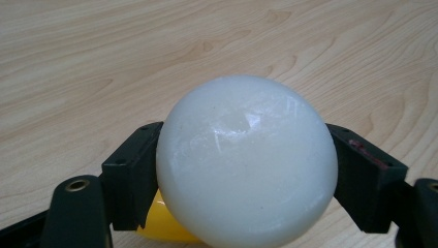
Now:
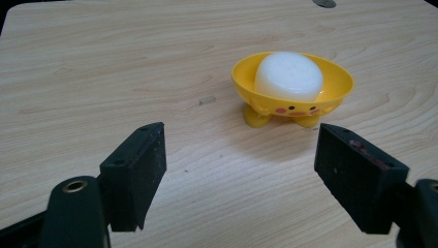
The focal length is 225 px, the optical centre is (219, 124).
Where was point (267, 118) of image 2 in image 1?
hidden
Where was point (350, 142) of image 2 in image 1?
on the gripper
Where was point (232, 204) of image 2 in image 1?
out of view
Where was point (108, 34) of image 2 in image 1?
out of view
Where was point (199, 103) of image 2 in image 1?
hidden
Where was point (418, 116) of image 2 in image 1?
[413, 146]
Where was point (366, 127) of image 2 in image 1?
hidden
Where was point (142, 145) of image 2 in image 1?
on the gripper
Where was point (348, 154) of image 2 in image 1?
on the gripper
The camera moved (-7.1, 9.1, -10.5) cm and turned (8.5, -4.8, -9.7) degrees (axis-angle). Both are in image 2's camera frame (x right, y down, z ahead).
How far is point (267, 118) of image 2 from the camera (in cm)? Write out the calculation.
In image 1: hidden, so can't triangulate
Depth ≈ 24.9 cm
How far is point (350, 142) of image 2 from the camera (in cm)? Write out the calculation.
In image 1: it moves with the camera, so can't triangulate
Depth ≈ 8.1 cm
